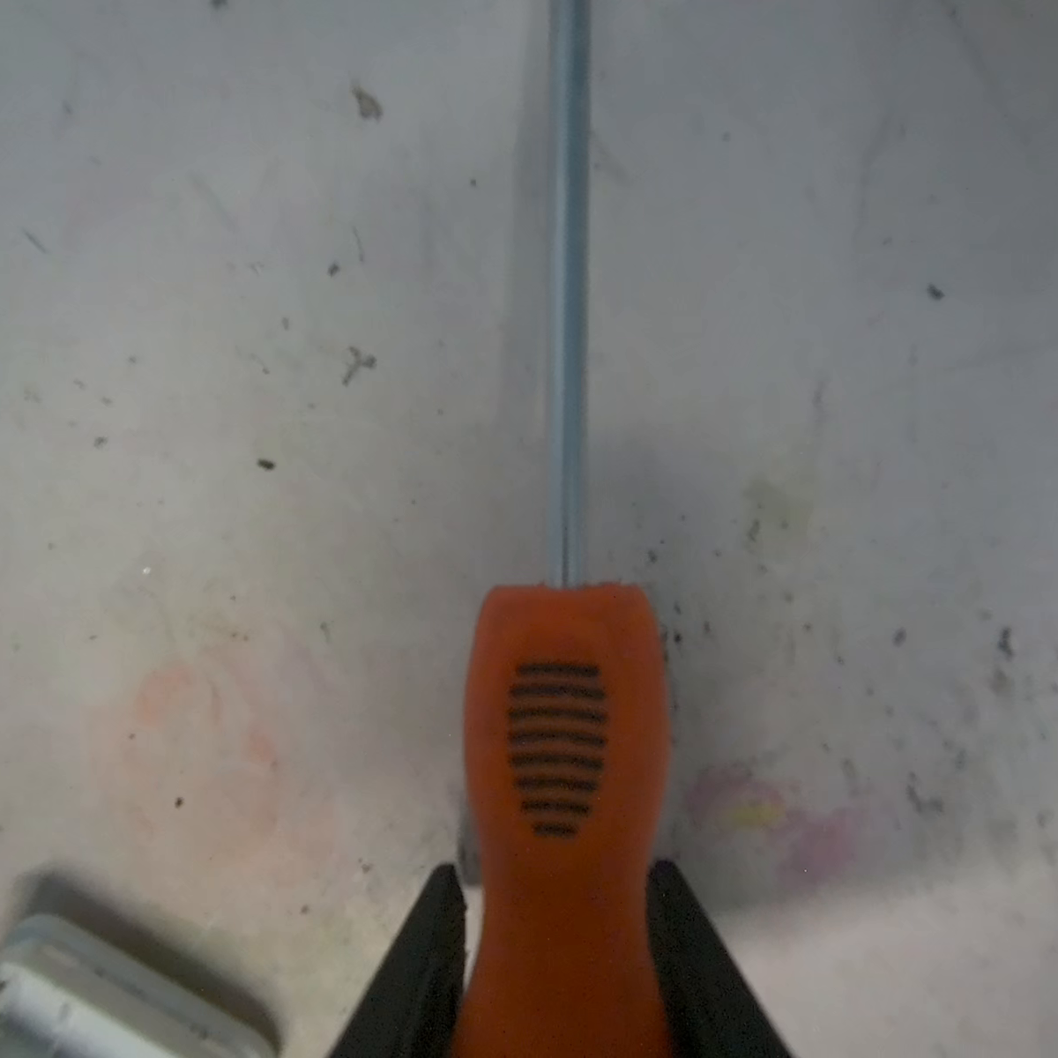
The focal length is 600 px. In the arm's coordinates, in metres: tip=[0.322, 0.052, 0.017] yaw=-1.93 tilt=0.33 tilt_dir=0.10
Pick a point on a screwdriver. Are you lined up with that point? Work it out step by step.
Screwdriver: pixel (561, 733)
Going straight down, the gripper lands at: (539, 896)
Error right in the image ≈ 0.005 m
Error up in the image ≈ 0.035 m
Image right, in the arm's axes = (cos(yaw), sin(yaw)) = (cos(-1.93), sin(-1.93)) = (-0.352, -0.936)
Image up, in the arm's axes = (-sin(yaw), cos(yaw)) = (0.936, -0.352)
Move = error right * image right + error up * image up = 0.005 * (-0.352, -0.936) + 0.035 * (0.936, -0.352) = (0.031, -0.017) m
Goal = tip + move = (0.322, 0.052) + (0.031, -0.017) = (0.353, 0.035) m
Distance to move = sqrt(0.031^2 + (-0.017)^2) = 0.035 m
Lined up (within 0.02 m)? 0.035 >= 0.02, so no
